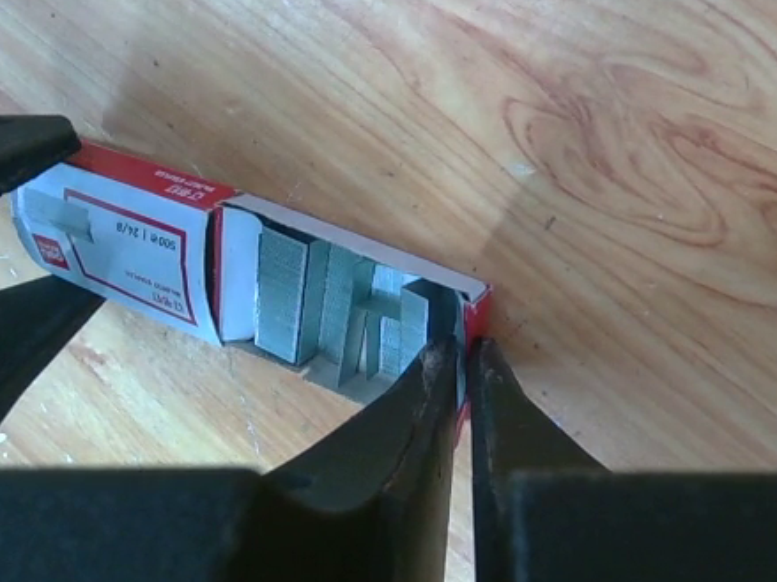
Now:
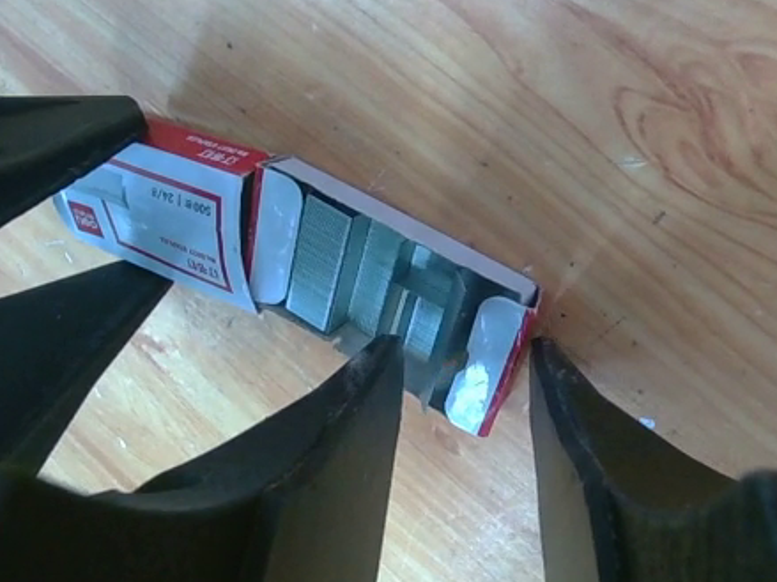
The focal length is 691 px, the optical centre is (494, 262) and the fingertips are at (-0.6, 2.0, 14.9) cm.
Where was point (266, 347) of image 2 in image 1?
[200, 358]
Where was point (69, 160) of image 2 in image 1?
out of view
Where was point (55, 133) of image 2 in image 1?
out of view
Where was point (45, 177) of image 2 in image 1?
out of view
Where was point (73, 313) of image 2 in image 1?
[6, 323]
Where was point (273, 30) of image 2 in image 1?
[195, 49]
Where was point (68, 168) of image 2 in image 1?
out of view
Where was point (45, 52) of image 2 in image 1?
out of view
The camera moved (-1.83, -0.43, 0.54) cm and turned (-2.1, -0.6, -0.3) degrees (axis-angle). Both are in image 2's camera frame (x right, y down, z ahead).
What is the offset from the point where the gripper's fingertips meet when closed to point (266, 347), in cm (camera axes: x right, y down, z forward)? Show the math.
In image 1: (200, 358)
Lens distortion: small
With the camera's turn undone = (200, 358) rotated by (2.1, 0.6, 0.3) degrees = (209, 330)
Parallax in x = 209 - 266 = -57 px
Pixels from centre = 209 - 494 = -285 px
Depth = (focal length × move right - pixels from centre × move ahead) / parallax = (691 × (-1.83) - (-285) × 0.54) / (-57) = (-1264.53 - (-153.9)) / (-57) = -1110.63 / (-57) = 19.5 cm
Right of the camera = (x - centre x) × depth / focal length = (266 - 494) × 19.5 / 691 = -6.4 cm
Down from the camera = (y - centre y) × depth / focal length = (347 - 262) × 19.5 / 691 = 2.4 cm
Offset = (right, down, depth) - fingertips = (-6.4, 2.4, 19.5) - (-0.6, 2.0, 14.9) = (-5.8, 0.4, 4.6) cm
Is that point where the fingertips would close? no
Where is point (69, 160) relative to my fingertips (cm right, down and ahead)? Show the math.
In image 1: out of view, so can't triangulate
Depth ≈ 14.3 cm
Right of the camera = (x - centre x) × depth / focal length = (69 - 494) × 14.3 / 691 = -8.8 cm
Down from the camera = (y - centre y) × depth / focal length = (160 - 262) × 14.3 / 691 = -2.1 cm
Offset = (right, down, depth) - fingertips = (-8.8, -2.1, 14.3) - (-0.6, 2.0, 14.9) = (-8.2, -4.1, -0.6) cm
Is that point where the fingertips would close? no
